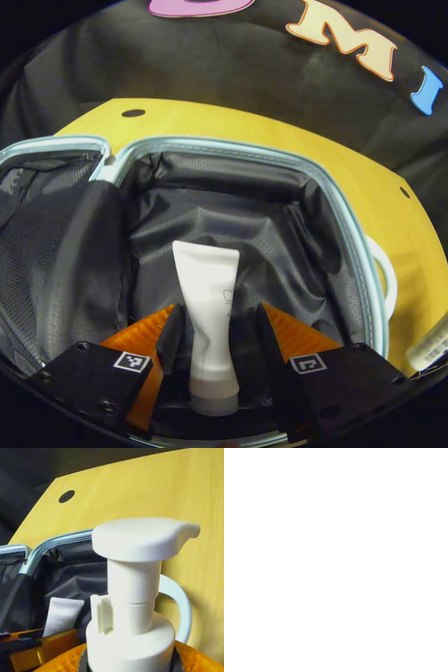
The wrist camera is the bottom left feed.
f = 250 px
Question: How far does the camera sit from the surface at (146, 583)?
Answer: 9.4 cm.

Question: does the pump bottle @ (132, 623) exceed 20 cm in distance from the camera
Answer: Nope.

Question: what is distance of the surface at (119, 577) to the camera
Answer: 9.5 cm.

